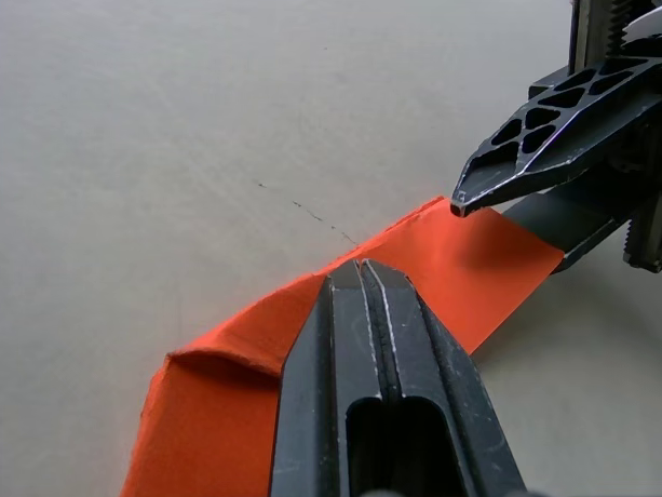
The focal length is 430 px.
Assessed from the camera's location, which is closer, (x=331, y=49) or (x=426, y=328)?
(x=426, y=328)

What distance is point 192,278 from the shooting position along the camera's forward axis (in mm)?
99

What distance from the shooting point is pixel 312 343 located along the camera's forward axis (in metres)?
0.07

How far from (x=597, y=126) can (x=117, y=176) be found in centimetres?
12.8

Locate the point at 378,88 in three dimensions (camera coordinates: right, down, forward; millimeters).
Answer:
(19, -65, 173)

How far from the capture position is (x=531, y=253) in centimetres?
13.4

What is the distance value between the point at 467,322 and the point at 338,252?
0.135ft

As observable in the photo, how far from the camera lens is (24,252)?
0.09 m

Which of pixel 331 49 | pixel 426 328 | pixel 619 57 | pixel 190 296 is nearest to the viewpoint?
pixel 426 328

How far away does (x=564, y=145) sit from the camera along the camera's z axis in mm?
115

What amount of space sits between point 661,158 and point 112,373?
158 millimetres

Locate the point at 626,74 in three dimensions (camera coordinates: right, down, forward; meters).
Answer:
(0.084, -0.049, 0.120)

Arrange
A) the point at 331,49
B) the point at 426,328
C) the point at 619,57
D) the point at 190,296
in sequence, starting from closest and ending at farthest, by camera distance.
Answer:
the point at 426,328
the point at 190,296
the point at 619,57
the point at 331,49

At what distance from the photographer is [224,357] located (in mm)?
81

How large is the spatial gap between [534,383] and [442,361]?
0.08 metres

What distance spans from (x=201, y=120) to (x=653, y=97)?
12.7 centimetres

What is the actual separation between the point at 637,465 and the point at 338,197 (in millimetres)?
121

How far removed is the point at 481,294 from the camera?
0.13 metres

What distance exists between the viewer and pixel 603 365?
0.14m

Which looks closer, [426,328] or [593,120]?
[426,328]

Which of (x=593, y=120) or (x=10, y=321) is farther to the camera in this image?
(x=593, y=120)

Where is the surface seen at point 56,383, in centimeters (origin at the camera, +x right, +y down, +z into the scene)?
(-5.2, 2.5, 7.9)

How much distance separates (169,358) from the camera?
0.09 metres
